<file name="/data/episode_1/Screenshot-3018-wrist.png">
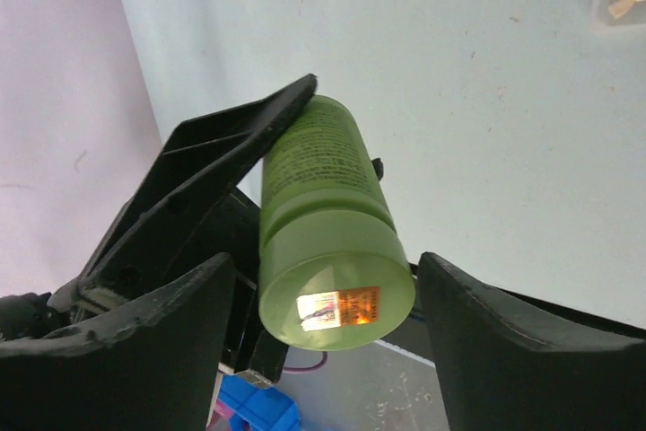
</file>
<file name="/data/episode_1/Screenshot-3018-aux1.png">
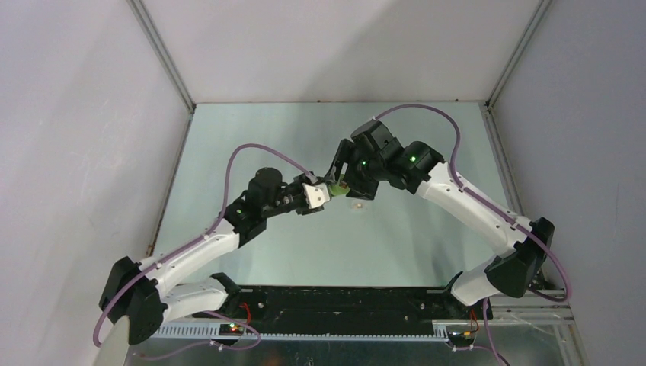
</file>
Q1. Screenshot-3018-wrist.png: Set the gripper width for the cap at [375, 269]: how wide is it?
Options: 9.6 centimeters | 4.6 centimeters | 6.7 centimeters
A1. 4.6 centimeters

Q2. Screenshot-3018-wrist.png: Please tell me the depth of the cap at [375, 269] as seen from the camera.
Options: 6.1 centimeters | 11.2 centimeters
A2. 11.2 centimeters

